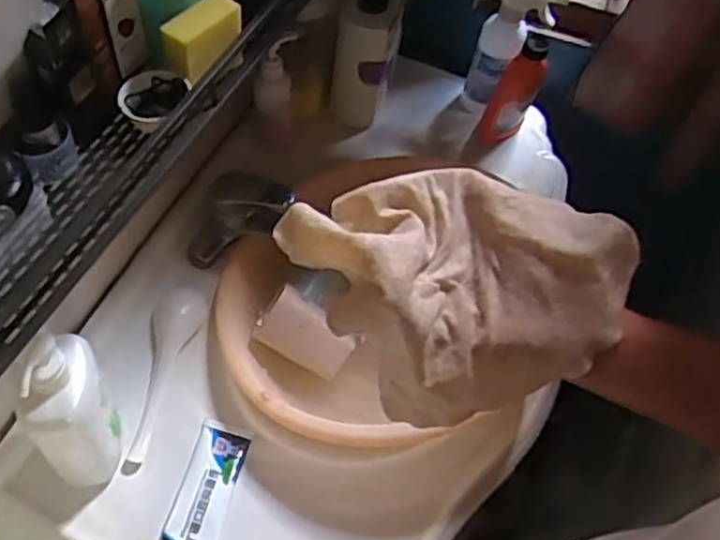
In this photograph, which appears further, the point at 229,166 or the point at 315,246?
the point at 229,166

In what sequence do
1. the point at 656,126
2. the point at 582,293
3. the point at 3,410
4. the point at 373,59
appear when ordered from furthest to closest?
the point at 656,126
the point at 373,59
the point at 3,410
the point at 582,293

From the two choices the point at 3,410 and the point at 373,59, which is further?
the point at 373,59

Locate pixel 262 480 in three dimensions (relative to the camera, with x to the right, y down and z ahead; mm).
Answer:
(-102, 215, 753)

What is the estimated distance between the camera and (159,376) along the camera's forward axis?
783mm

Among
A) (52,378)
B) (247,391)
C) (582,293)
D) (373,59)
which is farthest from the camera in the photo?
(373,59)

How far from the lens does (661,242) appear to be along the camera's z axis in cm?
93.9

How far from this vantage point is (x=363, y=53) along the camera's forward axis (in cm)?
87.6

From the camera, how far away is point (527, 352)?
0.500m

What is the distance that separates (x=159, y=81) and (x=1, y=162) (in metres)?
0.152

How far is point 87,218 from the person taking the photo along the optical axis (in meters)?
0.532

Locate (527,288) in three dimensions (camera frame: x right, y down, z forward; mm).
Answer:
(110, 11, 502)

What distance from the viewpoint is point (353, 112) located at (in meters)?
0.967

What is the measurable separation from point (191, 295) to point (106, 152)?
28.1 cm

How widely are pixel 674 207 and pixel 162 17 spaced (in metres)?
0.659

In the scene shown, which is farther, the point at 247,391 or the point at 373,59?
the point at 373,59

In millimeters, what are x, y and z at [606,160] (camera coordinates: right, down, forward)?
(318, -145, 981)

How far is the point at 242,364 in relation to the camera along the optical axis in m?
0.790

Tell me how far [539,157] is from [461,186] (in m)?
0.501

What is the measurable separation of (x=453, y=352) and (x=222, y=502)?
33.1cm

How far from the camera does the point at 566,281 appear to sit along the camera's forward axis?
0.501 meters

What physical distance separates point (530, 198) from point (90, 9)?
1.158 ft

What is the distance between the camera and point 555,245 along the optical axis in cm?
50.0
